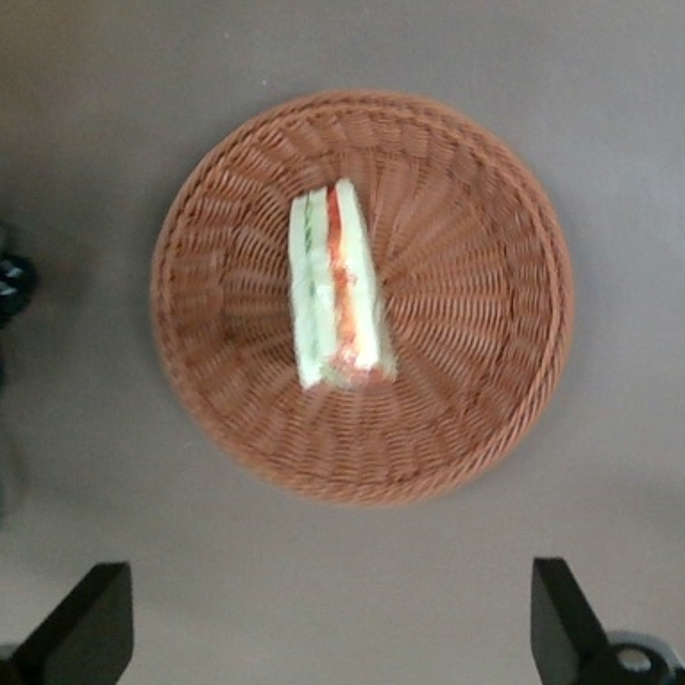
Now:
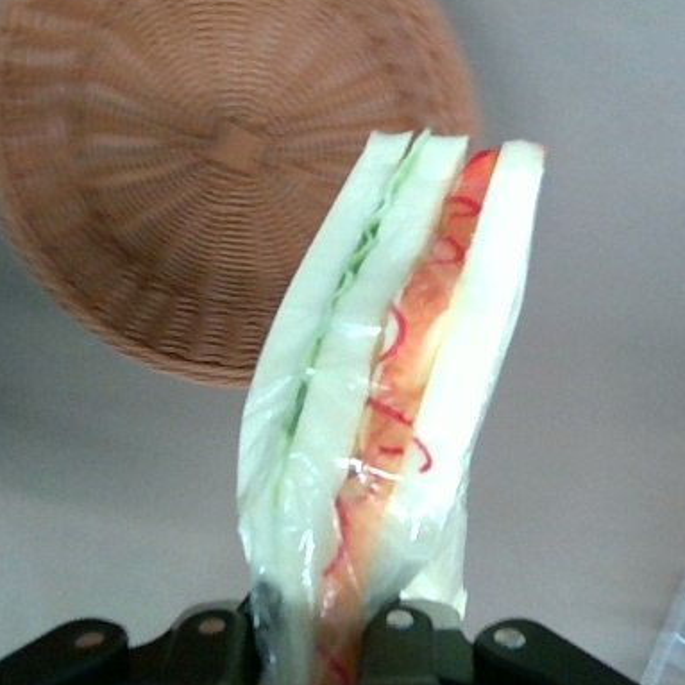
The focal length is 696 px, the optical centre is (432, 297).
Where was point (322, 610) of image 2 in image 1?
moved
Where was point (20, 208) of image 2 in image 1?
[174, 325]
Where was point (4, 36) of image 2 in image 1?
[200, 187]
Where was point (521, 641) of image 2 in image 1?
on the gripper
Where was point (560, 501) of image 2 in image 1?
hidden
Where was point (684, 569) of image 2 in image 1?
out of view
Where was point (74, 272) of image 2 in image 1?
[205, 384]
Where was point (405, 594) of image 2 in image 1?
moved
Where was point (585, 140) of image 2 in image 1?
[648, 323]
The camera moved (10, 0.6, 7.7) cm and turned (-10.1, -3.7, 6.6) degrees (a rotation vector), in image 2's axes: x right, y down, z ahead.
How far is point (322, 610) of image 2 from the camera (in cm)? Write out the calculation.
In image 1: it moved, so can't triangulate
Estimated depth ≈ 12.1 cm
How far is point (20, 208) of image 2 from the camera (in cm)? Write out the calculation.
In image 1: (174, 325)
Lens distortion: small
Corrected for the turn = (174, 325) rotated by (10.1, 3.7, -6.6) degrees = (221, 229)
Shift in x = 221 - 20 = 201 px
Pixels from centre = 221 - 432 = -211 px
Depth = (focal length · move right - pixels from centre · move ahead) / shift = (696 · 10 - (-211) · 7.7) / 201 = (6960 - (-1624.7)) / 201 = 8584.7 / 201 = 42.7 cm
